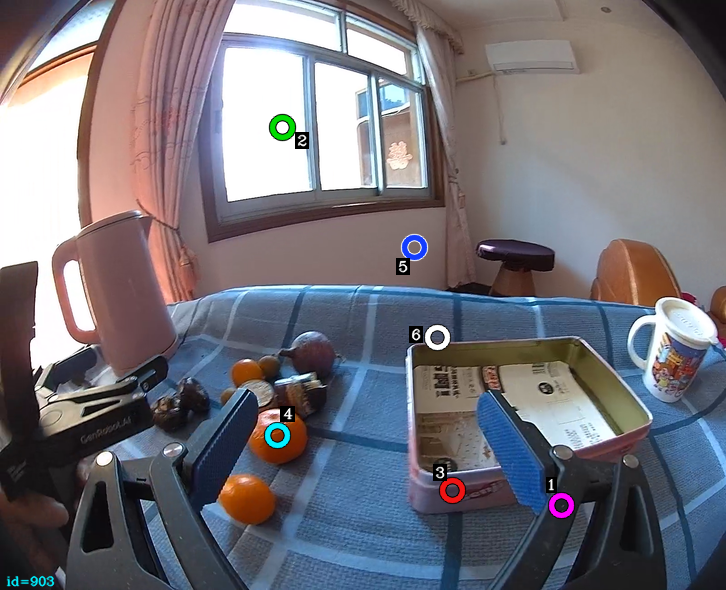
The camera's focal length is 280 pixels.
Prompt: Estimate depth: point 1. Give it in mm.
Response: 43 millimetres

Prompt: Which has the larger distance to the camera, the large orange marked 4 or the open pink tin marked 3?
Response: the large orange

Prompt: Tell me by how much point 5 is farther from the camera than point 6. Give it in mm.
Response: 1679 millimetres

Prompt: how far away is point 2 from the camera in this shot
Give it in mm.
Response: 1156 millimetres

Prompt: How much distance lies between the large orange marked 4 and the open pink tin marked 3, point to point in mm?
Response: 125 millimetres

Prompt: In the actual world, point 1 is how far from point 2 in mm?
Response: 1567 millimetres

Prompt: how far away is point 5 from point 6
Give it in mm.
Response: 1775 millimetres

